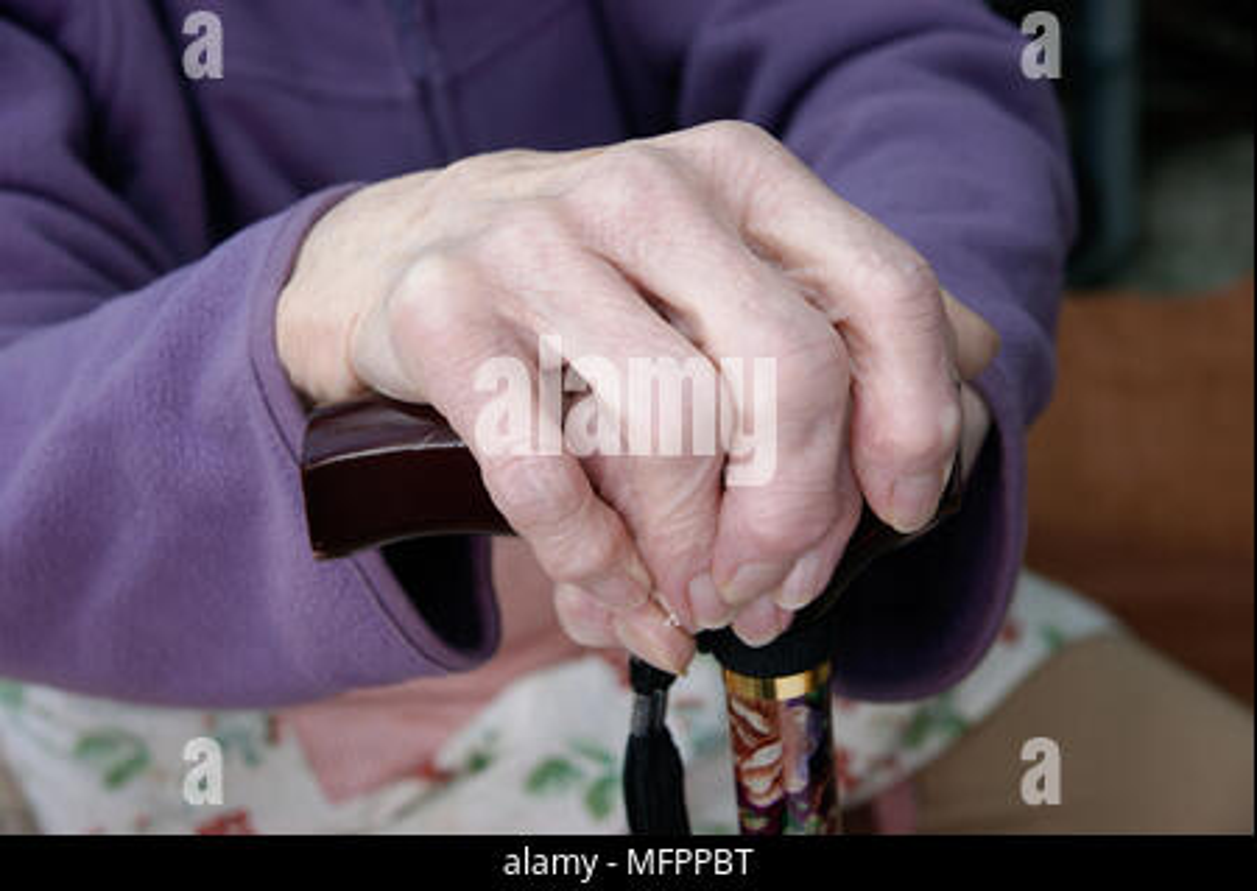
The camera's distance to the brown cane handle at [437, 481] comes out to 0.39 m.
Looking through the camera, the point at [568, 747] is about 0.57 m away.
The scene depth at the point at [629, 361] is 0.37 m.
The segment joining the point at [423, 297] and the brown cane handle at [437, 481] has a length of 0.04 m.
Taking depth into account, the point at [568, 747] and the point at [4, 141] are 0.21 m apart.
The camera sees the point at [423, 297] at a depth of 0.38 m.
